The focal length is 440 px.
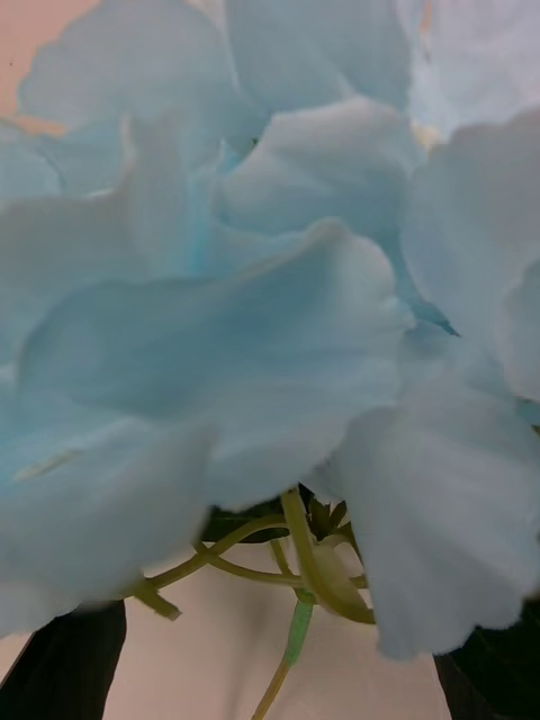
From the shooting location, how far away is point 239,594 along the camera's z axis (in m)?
0.139

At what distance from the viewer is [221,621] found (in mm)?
144

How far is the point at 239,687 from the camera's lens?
0.150m

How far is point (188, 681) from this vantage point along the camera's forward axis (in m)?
0.156

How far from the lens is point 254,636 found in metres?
0.142

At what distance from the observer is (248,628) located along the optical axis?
142 millimetres

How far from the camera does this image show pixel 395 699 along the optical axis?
132 mm

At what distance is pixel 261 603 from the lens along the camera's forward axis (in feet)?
0.451
